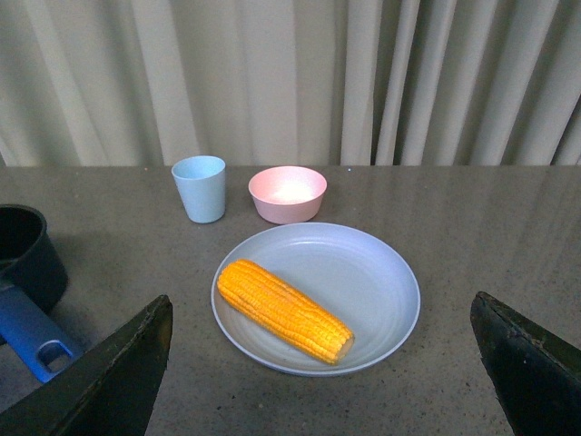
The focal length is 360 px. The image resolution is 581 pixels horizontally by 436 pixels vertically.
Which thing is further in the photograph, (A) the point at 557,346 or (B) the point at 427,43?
(B) the point at 427,43

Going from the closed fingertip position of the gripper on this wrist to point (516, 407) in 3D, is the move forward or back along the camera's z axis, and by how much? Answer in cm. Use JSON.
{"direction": "back", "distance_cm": 1.7}

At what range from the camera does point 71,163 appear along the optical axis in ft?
2.55

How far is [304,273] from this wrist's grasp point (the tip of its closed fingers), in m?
0.35

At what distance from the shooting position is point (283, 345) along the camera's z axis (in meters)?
0.36

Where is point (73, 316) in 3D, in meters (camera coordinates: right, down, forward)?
(-0.247, 0.107, 0.406)

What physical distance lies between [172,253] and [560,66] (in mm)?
703

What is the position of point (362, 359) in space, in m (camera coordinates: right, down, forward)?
(0.068, 0.130, 0.343)

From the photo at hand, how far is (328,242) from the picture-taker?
0.49 metres

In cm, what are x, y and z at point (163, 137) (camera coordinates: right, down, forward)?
(-24.8, -16.5, 70.4)

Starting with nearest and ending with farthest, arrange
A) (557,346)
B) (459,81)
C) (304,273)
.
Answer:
(557,346)
(304,273)
(459,81)

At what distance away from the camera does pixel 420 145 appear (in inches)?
27.35

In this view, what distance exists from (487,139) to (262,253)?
523mm

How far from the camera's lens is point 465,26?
0.58 m

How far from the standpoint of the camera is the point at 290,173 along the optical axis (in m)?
0.61

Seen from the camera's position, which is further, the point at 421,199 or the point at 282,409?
the point at 421,199

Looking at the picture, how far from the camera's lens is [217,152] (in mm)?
744

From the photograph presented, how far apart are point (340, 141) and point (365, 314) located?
423 mm

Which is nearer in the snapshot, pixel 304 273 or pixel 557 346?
pixel 557 346

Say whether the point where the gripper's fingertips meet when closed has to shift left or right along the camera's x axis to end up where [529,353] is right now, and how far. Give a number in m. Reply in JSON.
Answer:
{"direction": "right", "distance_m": 0.044}

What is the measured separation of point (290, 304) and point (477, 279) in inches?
9.96

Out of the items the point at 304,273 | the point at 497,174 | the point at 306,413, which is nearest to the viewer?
the point at 306,413

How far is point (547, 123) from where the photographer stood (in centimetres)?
65.9

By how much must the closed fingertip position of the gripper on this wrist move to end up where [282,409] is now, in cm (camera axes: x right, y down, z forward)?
(-1.5, 14.1, 21.4)

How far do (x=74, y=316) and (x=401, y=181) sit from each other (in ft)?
1.84

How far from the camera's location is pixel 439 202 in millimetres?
614

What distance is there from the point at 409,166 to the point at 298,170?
26.5 centimetres
